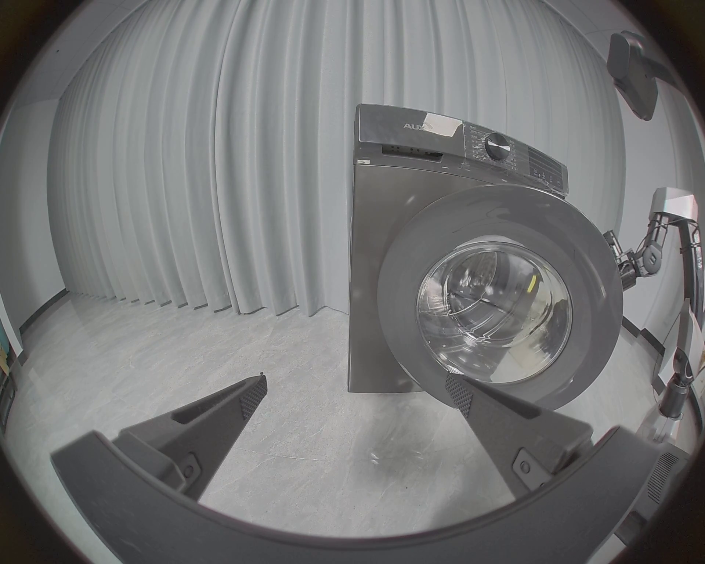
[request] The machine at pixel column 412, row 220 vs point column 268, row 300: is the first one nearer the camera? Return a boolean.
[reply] True
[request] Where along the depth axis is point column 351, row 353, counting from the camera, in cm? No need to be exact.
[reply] 54 centimeters
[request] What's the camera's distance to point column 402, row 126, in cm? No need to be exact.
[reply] 29 centimeters
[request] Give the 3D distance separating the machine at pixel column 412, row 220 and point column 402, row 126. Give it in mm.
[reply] 183 millimeters
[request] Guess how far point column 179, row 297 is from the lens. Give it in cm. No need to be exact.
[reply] 104 centimeters
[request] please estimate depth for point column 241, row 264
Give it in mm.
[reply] 934 millimeters
